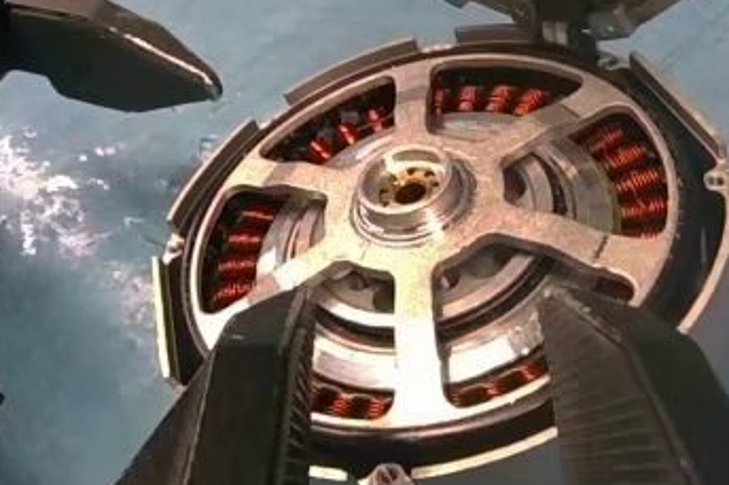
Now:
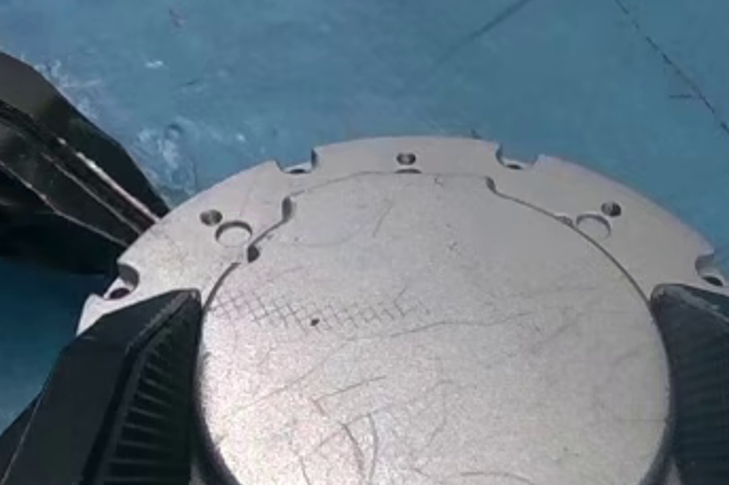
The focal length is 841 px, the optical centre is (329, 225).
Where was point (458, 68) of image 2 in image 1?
[421, 13]
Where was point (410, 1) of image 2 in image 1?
out of view
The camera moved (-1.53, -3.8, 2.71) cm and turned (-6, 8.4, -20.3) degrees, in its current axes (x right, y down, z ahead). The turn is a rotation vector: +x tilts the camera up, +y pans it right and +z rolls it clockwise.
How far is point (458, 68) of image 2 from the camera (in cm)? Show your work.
Match in image 1: (421, 13)
Lens distortion: small
With the camera's turn undone = (421, 13) rotated by (6, -8.4, 20.3) degrees = (385, -54)
Shift in y = -54 - 68 = -122 px
Pixels from centre = -54 - 225 = -279 px
Depth = (focal length * move down - pixels from centre * move ahead) / shift = (841 * (-3.8) - (-279) * 2.71) / (-122) = (-3195.8 - (-756.09)) / (-122) = -2439.71 / (-122) = 20.0 cm
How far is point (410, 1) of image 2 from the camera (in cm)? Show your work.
Match in image 1: out of view, so can't triangulate
Depth ≈ 21.5 cm
